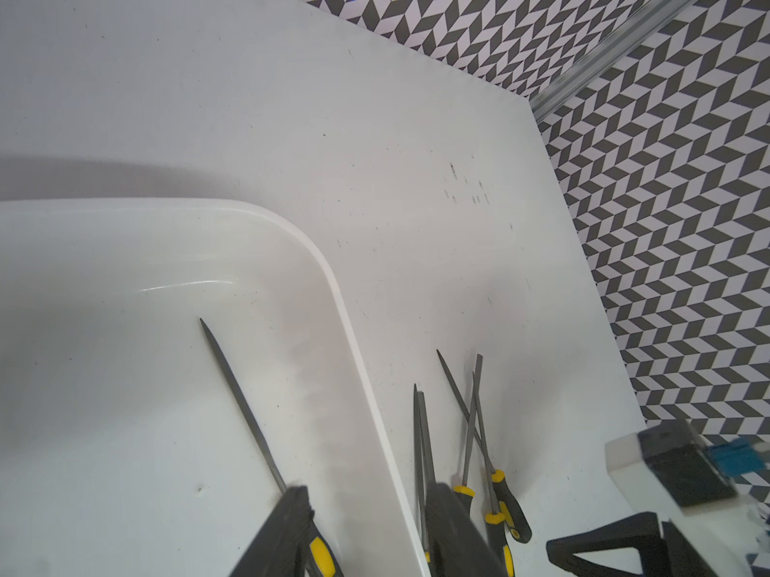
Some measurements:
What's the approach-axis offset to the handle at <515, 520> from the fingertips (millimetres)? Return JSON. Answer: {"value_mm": 113}
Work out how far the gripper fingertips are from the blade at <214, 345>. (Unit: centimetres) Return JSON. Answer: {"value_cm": 13.7}
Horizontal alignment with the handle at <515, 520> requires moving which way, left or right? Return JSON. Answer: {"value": "right"}
